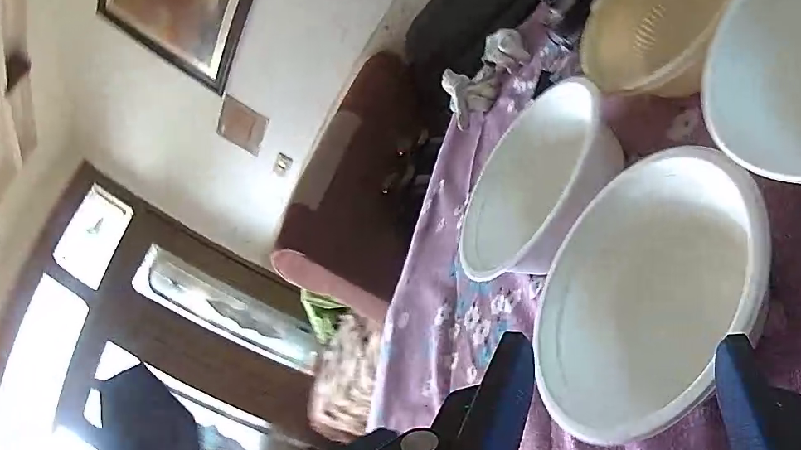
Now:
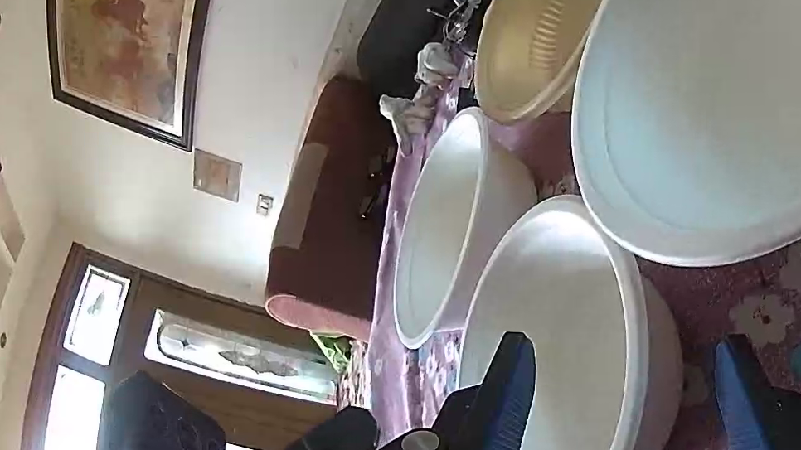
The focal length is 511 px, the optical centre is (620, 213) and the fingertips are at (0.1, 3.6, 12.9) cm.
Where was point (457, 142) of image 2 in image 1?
[557, 105]
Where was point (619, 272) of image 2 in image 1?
[745, 198]
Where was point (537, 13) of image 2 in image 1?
[643, 11]
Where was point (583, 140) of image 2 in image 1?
[715, 101]
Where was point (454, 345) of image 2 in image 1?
[514, 293]
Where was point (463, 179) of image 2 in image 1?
[561, 138]
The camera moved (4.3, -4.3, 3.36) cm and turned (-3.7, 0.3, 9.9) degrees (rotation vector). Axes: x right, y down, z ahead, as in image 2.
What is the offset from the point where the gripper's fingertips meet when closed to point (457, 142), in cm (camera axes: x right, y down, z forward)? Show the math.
Same point in image 1: (557, 105)
Lens distortion: too large to triangulate
Depth by eye ~ 33.9 cm
Right of the camera ~ -11.3 cm
Down from the camera ~ -4.9 cm
From the fingertips = (right, down, depth) - fingertips = (-11.3, -4.9, 33.9) - (0.1, 3.6, 12.9) = (-11.4, -8.5, 21.0) cm
Between the fingers? no
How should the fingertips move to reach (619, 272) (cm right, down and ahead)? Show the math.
Same point in image 1: (745, 198)
Lens distortion: small
With the camera's turn undone = (745, 198) rotated by (3.7, -0.3, -9.9) degrees = (736, 144)
Parallax in y = 144 - 272 = -128 px
Pixels from centre = 144 - 213 = -69 px
Depth = (focal length * move down - pixels from centre * move ahead) / parallax = (511 * (-4.3) - (-69) * 3.36) / (-128) = (-2197.3 - (-231.84)) / (-128) = -1965.46 / (-128) = 15.4 cm
Right of the camera = (x - centre x) * depth / focal length = (619 - 620) * 15.4 / 511 = 0.0 cm
Down from the camera = (y - centre y) * depth / focal length = (272 - 213) * 15.4 / 511 = 1.8 cm
From the fingertips = (right, down, depth) - fingertips = (0.0, 1.8, 15.4) - (0.1, 3.6, 12.9) = (-0.1, -1.8, 2.5) cm
Between the fingers? no
